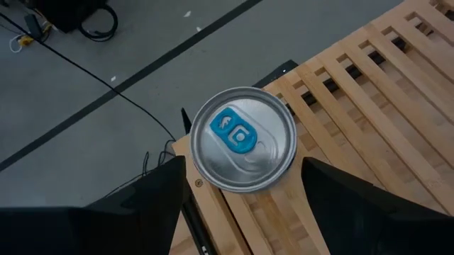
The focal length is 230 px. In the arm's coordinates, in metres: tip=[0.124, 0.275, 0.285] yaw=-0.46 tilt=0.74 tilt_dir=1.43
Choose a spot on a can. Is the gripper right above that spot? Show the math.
Can: pixel (244, 138)
Where the gripper would land: (249, 169)
Gap right in the image ≈ -0.001 m
Gap up in the image ≈ 0.014 m
Image right, in the arm's axes = (cos(yaw), sin(yaw)) = (cos(-0.46), sin(-0.46)) = (0.896, -0.444)
Image up, in the arm's axes = (-sin(yaw), cos(yaw)) = (0.444, 0.896)
Move = gap right × image right + gap up × image up = -0.001 × (0.896, -0.444) + 0.014 × (0.444, 0.896) = (0.005, 0.013) m
New position = tip + move = (0.124, 0.275) + (0.005, 0.013) = (0.129, 0.288) m
Length of the move = √(0.005² + 0.013²) = 0.014 m
Lined up (within 0.02 m)? 0.014 < 0.02, so yes
